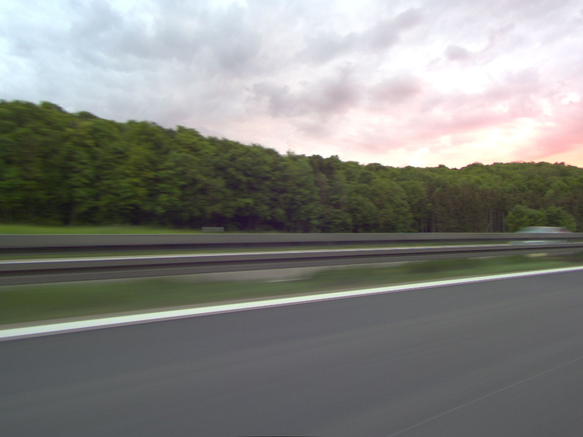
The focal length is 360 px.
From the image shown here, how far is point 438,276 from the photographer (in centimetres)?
969

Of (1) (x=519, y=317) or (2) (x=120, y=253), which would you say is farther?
(2) (x=120, y=253)

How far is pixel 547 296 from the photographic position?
7544 mm

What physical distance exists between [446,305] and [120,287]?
611 cm

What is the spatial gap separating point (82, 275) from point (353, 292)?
16.2 feet

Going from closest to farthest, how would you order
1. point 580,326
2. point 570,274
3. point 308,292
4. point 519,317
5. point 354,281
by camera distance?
point 580,326 → point 519,317 → point 308,292 → point 354,281 → point 570,274

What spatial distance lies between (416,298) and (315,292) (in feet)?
6.33

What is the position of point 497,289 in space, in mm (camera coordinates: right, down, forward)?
(4604, 1534, 8178)

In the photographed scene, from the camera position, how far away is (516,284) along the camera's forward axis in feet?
29.1

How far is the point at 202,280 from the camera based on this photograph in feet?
27.9

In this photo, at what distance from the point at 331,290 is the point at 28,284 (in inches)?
210

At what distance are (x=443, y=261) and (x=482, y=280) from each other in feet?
8.47

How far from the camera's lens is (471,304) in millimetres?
6676

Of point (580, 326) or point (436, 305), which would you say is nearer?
point (580, 326)

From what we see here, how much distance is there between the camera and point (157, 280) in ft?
25.0

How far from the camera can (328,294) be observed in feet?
23.2

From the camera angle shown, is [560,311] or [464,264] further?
[464,264]

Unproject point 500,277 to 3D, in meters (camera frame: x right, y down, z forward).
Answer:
(5.71, 1.54, 9.98)

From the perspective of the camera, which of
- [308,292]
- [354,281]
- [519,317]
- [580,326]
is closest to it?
[580,326]

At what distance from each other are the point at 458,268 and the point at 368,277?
4.25m

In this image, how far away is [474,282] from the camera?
8.88 m

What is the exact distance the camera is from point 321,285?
8.45 m

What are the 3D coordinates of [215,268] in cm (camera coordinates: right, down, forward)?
(-144, 90, 673)
